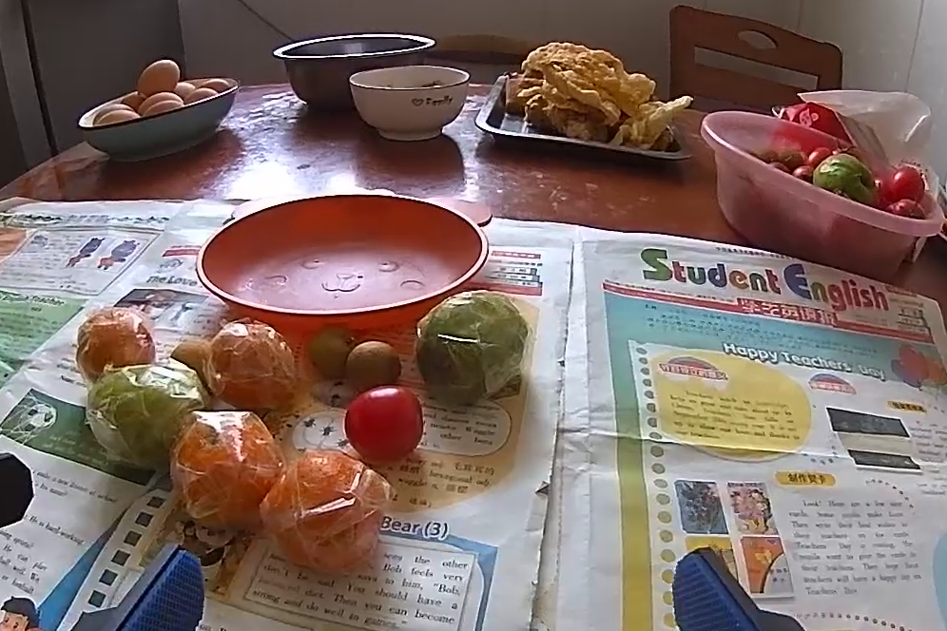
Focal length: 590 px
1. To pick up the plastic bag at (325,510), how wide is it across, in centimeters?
3.7 centimeters
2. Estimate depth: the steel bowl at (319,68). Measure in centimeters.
54.9 centimeters
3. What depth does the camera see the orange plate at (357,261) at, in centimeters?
33.5 centimeters
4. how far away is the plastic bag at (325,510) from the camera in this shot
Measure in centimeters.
17.0 centimeters
